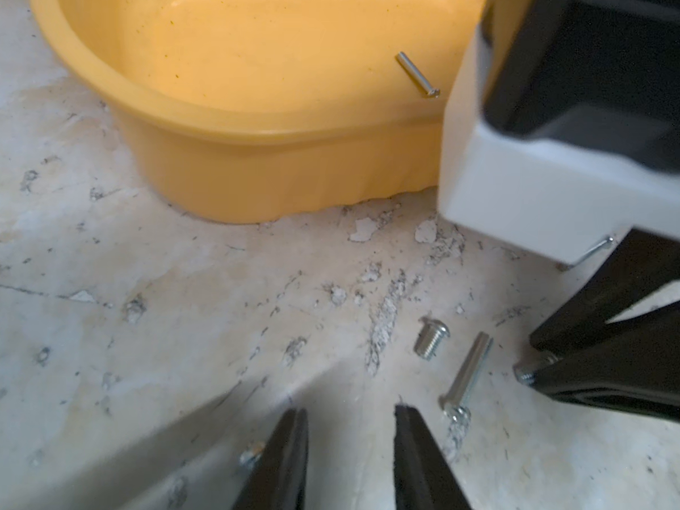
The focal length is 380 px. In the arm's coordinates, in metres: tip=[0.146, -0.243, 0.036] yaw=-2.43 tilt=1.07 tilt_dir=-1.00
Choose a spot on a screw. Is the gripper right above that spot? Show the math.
Screw: at (433, 331)
Going straight down, the gripper lands at: (334, 434)
Gap right in the image ≈ 0.035 m
Gap up in the image ≈ 0.032 m
Image right, in the arm's axes = (cos(yaw), sin(yaw)) = (cos(-2.43), sin(-2.43)) = (-0.757, -0.653)
Image up, in the arm's axes = (-sin(yaw), cos(yaw)) = (0.653, -0.757)
Move = gap right × image right + gap up × image up = 0.035 × (-0.757, -0.653) + 0.032 × (0.653, -0.757) = (-0.006, -0.047) m
Goal = tip + move = (0.146, -0.243) + (-0.006, -0.047) = (0.140, -0.290) m
Length of the move = √((-0.006)² + (-0.047)²) = 0.047 m
Lined up (within 0.02 m)? 0.047 ≥ 0.02, so no
